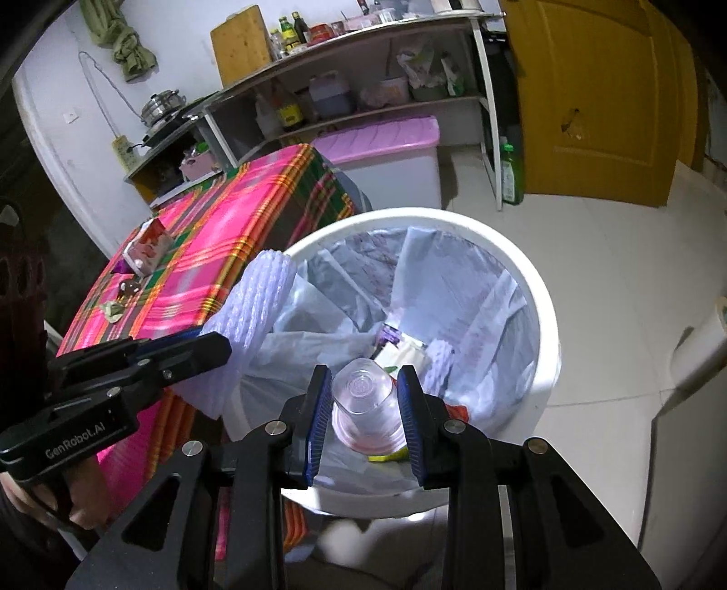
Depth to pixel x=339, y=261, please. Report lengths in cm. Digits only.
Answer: 27.9
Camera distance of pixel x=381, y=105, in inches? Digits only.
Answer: 36.6
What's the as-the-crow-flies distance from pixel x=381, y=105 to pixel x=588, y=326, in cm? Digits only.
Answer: 107.7
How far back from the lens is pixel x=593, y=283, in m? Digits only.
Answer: 0.622
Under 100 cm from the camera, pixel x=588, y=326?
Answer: Yep
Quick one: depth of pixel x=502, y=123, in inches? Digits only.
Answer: 30.4
